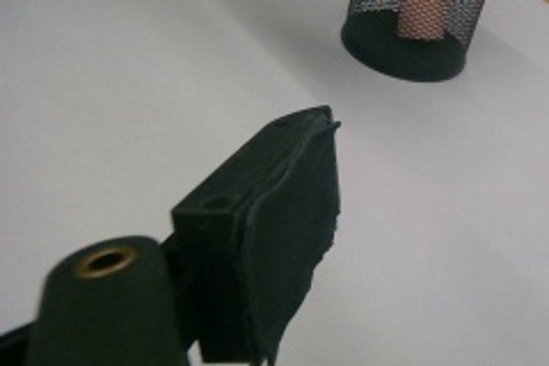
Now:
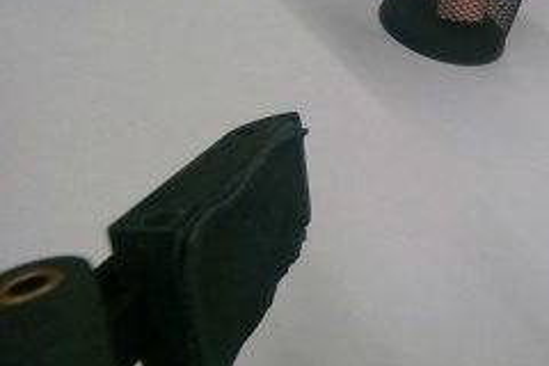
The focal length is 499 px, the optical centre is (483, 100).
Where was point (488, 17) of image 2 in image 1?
[448, 34]
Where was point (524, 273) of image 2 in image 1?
[476, 283]
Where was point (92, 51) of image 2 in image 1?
[49, 80]
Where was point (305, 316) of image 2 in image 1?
hidden
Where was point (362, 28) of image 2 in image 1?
[323, 49]
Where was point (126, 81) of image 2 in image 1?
[83, 109]
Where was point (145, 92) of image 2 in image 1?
[101, 119]
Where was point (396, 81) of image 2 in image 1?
[356, 100]
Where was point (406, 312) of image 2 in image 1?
[356, 325]
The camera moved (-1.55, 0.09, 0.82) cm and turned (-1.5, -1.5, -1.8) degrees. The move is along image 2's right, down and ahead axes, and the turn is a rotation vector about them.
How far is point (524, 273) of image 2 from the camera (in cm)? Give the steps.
Match in image 1: (476, 283)
Lens distortion: small
Without the rotation = (476, 283) rotated by (1.5, 1.5, 1.8) degrees = (484, 268)
Disparity in x = 484 − 524 = -40 px
Pixels from centre = 484 − 483 = 1 px
Depth = (focal length × move right − pixels from centre × move ahead) ÷ disparity = (499 × (-1.55) − 1 × 0.82) ÷ (-40) = (-773.45 − 0.82) ÷ (-40) = -774.27 ÷ (-40) = 19.4 cm
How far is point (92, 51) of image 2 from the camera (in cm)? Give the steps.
Match in image 1: (49, 80)
Lens distortion: too large to triangulate
Depth by eye ≈ 20.7 cm
